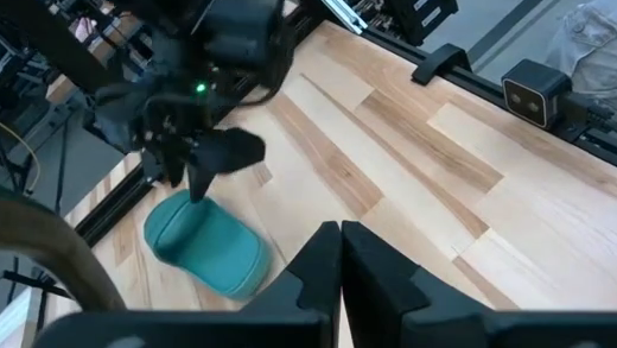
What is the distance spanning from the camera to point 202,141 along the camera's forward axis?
35.5 cm

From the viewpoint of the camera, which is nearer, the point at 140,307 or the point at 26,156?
the point at 140,307

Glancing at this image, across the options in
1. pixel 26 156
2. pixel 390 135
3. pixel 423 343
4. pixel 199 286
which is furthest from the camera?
pixel 26 156

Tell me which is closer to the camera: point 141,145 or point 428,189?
point 141,145

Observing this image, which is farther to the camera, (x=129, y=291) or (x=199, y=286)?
(x=129, y=291)

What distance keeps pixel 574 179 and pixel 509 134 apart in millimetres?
71

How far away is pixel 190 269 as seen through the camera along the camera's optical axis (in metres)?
0.477

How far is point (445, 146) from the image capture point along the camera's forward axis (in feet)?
1.292

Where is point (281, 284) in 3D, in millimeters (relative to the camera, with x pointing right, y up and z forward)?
(-5, -19, 67)

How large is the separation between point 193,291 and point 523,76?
1.433 feet

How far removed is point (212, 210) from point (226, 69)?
23.0cm

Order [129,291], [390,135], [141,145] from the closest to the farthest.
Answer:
[141,145], [390,135], [129,291]

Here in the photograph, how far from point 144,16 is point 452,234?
31.6 cm

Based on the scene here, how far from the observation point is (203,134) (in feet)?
1.196

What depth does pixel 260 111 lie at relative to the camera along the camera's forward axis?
0.630 m

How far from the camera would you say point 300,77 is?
613 millimetres

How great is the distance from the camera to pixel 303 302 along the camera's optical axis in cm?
6.1

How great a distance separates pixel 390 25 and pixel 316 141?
342mm

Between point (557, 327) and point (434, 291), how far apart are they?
0.099ft

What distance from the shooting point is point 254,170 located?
554 mm

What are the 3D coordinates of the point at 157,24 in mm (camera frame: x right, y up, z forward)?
(-121, 119, 303)

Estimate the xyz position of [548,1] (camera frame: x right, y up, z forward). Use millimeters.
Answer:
(878, 629, 1389)

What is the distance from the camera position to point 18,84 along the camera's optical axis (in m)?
3.795
